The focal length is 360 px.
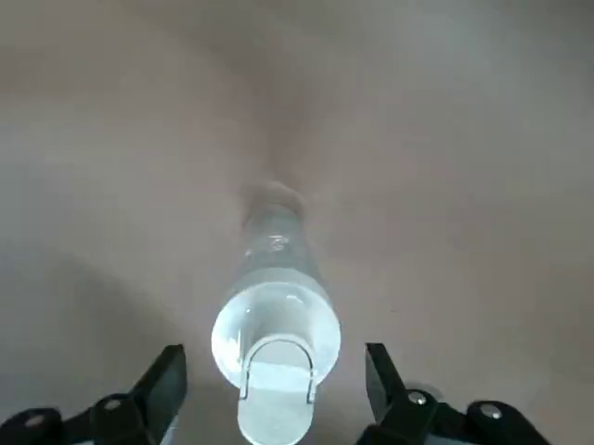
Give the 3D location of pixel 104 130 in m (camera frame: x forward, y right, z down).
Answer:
(0.347, -0.189, -0.092)

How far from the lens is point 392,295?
16.07 inches

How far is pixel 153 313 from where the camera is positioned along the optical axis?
1.282ft

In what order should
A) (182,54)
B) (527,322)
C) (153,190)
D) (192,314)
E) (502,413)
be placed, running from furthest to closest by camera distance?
(527,322) → (192,314) → (153,190) → (182,54) → (502,413)

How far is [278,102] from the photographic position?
0.355 m

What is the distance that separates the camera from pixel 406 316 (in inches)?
16.35

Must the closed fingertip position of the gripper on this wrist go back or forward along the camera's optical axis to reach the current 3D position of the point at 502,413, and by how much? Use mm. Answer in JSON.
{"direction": "back", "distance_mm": 65}

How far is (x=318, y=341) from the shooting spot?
160mm

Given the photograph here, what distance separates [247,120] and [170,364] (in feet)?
0.903

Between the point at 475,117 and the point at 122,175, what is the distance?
1.202 ft

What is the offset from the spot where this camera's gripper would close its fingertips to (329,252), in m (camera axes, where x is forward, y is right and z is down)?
(0.236, 0.043, -0.024)

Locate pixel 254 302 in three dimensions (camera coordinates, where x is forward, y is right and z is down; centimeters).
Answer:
(15.8, -1.9, 3.5)

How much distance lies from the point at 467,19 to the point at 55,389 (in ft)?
1.934

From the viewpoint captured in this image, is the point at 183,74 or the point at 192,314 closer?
the point at 183,74

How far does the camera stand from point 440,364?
433 mm

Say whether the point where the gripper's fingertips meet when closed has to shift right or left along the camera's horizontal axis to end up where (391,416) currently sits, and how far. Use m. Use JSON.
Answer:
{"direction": "right", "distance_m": 0.033}

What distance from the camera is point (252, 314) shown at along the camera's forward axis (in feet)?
0.505

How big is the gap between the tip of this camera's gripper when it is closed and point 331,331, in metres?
0.027

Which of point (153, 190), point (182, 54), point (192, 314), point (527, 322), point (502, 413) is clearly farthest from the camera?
point (527, 322)

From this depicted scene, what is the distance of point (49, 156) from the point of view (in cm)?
34.8

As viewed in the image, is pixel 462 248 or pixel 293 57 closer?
pixel 293 57

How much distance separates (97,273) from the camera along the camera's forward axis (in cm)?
37.7

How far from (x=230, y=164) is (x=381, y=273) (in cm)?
20.3

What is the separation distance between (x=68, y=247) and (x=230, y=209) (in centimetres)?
17.2

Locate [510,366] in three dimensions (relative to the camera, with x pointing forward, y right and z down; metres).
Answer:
(0.441, 0.263, 0.177)

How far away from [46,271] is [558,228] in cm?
56.2
